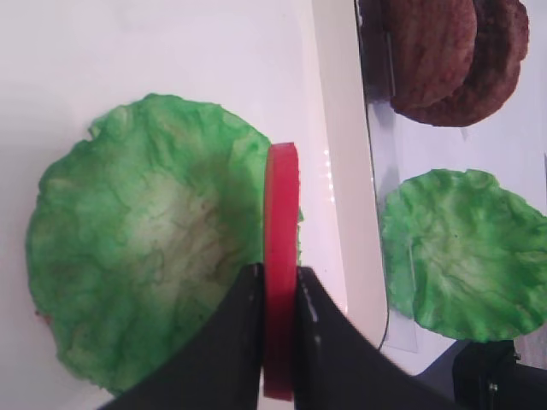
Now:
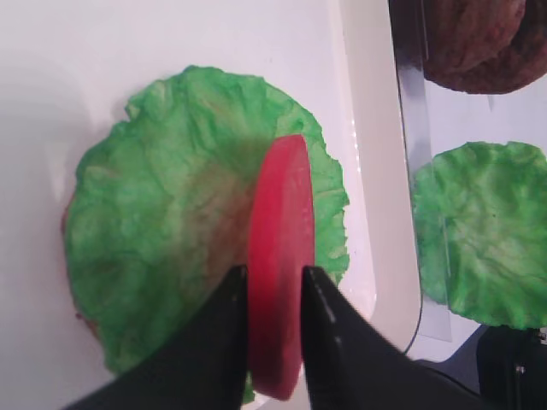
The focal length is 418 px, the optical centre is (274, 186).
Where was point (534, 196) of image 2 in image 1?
[490, 218]
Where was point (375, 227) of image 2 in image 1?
[340, 244]
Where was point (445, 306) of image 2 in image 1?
[413, 320]
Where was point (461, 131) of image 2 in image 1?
[436, 156]
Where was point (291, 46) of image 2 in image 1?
[257, 76]
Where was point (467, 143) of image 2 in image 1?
[432, 170]
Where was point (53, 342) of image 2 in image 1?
[16, 335]
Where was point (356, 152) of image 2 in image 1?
[322, 173]
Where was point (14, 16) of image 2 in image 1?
out of view
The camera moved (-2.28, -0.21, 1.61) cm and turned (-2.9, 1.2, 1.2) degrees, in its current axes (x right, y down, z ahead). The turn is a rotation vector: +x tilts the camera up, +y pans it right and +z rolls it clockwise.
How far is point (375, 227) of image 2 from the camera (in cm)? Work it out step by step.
Same point in image 1: (340, 244)
Lens distortion: small
Without the rotation = (340, 244) rotated by (2.9, -1.2, -1.2) degrees = (332, 221)
Parallax in x = 332 - 375 = -43 px
Pixels from centre = 332 - 274 = 58 px
Depth = (focal length × move right - pixels from centre × move ahead) / parallax = (418 × (-2.28) - 58 × 1.61) / (-43) = (-953.04 - 93.38) / (-43) = -1046.42 / (-43) = 24.3 cm
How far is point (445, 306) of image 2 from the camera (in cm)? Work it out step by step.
Same point in image 1: (413, 320)
Lens distortion: small
Without the rotation = (413, 320) rotated by (2.9, -1.2, -1.2) degrees = (404, 293)
Parallax in x = 404 - 445 = -41 px
Pixels from centre = 404 - 274 = 130 px
Depth = (focal length × move right - pixels from centre × move ahead) / parallax = (418 × (-2.28) - 130 × 1.61) / (-41) = (-953.04 - 209.3) / (-41) = -1162.34 / (-41) = 28.3 cm
